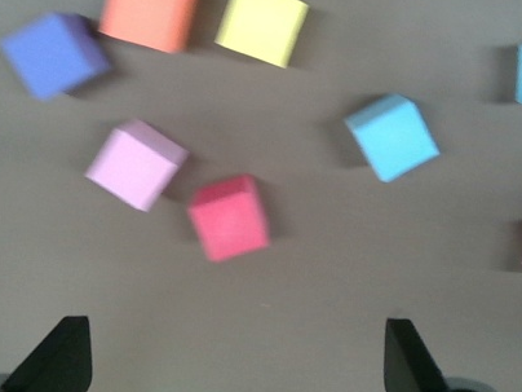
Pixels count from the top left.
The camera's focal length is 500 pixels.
1. Which way should the pink cube @ [137, 161] be pushed to move it toward the middle of the photo, left or right?
Right.
2. Cropping steadily from the right border, which object starts losing pixels first: the blue cube @ [392, 135] or the pink cube @ [137, 161]?
The blue cube.
